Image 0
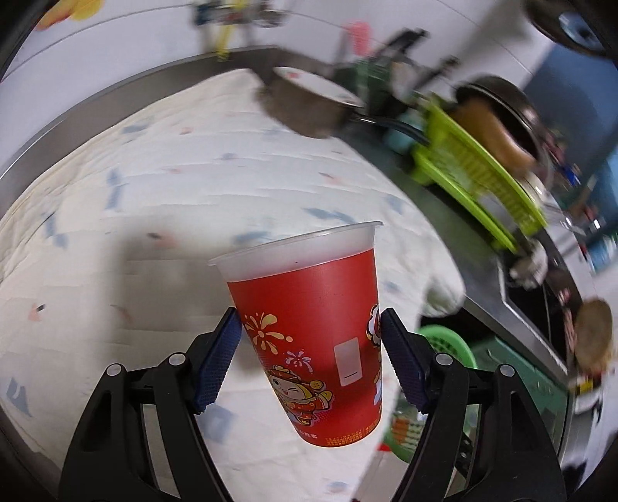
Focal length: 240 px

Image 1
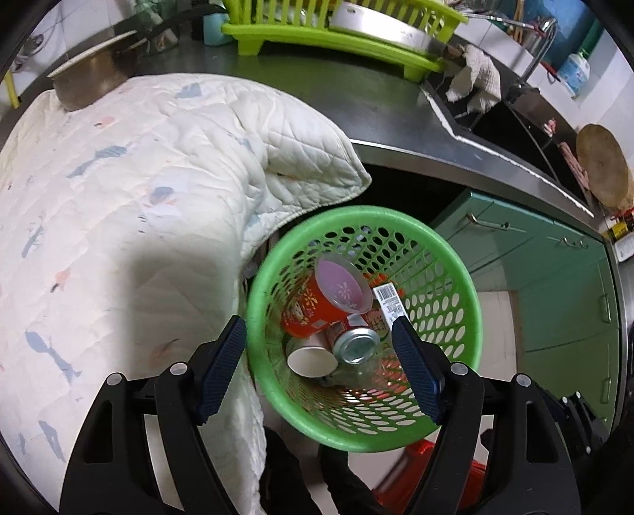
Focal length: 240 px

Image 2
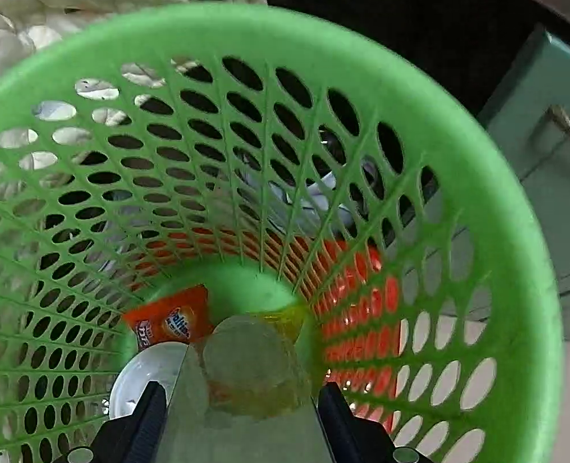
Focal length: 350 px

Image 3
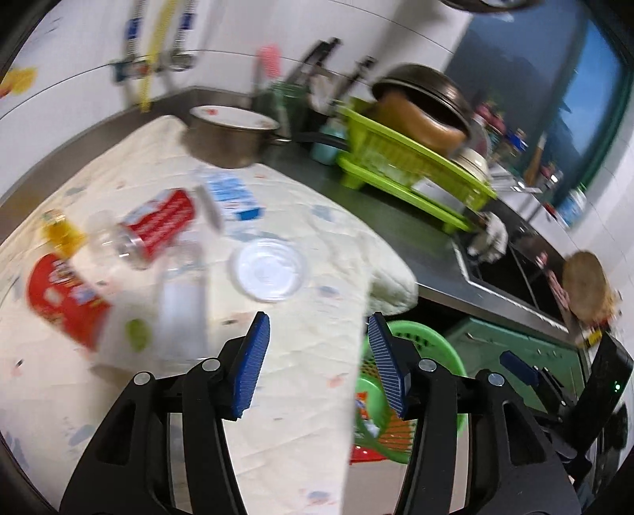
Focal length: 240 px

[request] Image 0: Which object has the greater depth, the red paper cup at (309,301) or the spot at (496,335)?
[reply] I'd go with the spot at (496,335).
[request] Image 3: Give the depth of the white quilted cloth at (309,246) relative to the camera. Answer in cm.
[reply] That's 37.5 cm.
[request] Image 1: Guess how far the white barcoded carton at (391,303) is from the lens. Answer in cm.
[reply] The white barcoded carton at (391,303) sits about 35.4 cm away.
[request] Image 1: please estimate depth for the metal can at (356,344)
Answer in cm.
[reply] Close to 29.7 cm.
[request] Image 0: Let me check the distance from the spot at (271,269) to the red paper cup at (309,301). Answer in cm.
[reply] 1.8 cm or so.
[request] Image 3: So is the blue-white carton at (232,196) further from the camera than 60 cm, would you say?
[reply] No.
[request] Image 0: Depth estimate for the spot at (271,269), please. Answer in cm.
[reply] That's 8.5 cm.
